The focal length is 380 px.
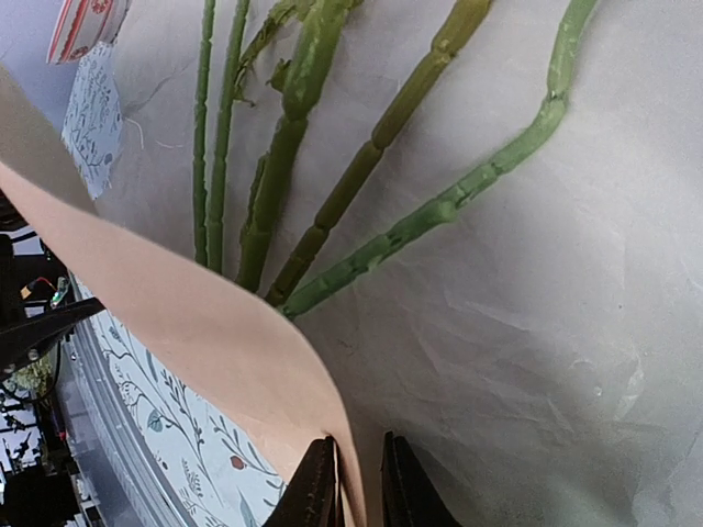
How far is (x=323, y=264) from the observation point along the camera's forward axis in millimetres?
104

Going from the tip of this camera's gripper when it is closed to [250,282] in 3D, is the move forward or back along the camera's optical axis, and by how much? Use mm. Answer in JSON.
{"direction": "forward", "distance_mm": 29}

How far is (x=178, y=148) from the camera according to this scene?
161 millimetres

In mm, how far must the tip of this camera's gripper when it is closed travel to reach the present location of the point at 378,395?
17

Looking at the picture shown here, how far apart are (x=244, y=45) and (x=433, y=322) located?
124 millimetres

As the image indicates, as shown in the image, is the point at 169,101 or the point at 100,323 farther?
the point at 100,323

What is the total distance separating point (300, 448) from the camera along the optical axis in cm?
11.0

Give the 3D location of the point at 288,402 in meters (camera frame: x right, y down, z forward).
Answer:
(-0.019, 0.040, 0.100)

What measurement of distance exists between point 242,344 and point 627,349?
3.60 inches

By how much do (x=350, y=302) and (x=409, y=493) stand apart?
52 millimetres

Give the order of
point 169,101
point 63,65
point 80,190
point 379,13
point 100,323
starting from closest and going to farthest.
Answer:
point 379,13 → point 80,190 → point 169,101 → point 100,323 → point 63,65

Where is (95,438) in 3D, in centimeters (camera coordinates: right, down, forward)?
(-31.3, 21.4, 34.4)

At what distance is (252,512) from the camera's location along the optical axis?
0.142m

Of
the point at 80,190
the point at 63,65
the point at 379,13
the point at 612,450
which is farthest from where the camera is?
the point at 63,65

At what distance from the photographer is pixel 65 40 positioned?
0.212 m

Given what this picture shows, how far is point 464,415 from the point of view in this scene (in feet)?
0.269

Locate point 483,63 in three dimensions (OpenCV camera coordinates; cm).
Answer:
(3.0, -4.6, 7.5)

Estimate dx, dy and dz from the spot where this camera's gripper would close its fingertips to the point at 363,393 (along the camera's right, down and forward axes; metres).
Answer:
(0.001, -0.016, 0.006)

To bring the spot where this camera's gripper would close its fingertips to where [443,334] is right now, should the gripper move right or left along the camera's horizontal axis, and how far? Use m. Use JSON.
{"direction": "right", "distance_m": 0.020}

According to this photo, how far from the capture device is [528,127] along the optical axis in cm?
7.0

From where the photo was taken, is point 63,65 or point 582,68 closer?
point 582,68

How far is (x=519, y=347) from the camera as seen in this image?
0.243ft

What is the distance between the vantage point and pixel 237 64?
0.425ft

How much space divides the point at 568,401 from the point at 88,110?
44.3 cm

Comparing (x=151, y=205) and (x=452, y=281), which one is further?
(x=151, y=205)

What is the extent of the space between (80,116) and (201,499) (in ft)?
1.340
